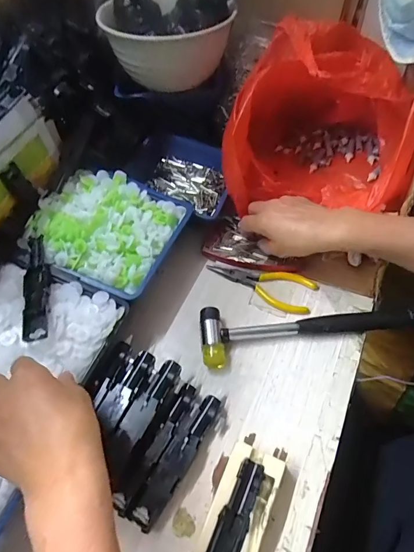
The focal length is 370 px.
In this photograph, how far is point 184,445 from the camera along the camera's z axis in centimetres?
33.2

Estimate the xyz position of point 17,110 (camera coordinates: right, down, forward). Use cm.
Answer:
(-18.4, -16.0, 36.3)

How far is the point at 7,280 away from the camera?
14.81 inches

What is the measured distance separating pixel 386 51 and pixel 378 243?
0.780 ft

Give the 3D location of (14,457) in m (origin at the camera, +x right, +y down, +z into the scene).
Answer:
(-0.118, 0.111, 0.230)

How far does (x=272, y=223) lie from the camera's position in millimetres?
403

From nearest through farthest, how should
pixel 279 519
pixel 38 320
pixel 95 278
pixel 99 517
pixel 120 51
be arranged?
pixel 99 517
pixel 279 519
pixel 38 320
pixel 95 278
pixel 120 51

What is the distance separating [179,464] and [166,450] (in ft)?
0.052

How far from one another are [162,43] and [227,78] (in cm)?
11.7

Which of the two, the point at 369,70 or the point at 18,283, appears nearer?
the point at 18,283

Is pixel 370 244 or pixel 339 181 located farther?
pixel 339 181

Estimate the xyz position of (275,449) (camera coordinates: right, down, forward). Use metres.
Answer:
(0.063, 0.158, 0.342)

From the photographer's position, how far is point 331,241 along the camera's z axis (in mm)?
375

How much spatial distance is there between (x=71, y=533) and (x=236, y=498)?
14.8cm

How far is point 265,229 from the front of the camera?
41.3cm

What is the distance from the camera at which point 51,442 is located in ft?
0.744

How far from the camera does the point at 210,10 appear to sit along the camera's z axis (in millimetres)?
450

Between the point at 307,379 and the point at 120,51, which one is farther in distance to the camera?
the point at 120,51

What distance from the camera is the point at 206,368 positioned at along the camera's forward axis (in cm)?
38.9

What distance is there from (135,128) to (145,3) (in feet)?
0.466

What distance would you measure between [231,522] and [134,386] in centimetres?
13.6

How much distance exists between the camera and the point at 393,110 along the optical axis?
1.464 feet

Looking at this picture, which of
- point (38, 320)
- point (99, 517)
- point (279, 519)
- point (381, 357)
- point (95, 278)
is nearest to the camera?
point (99, 517)
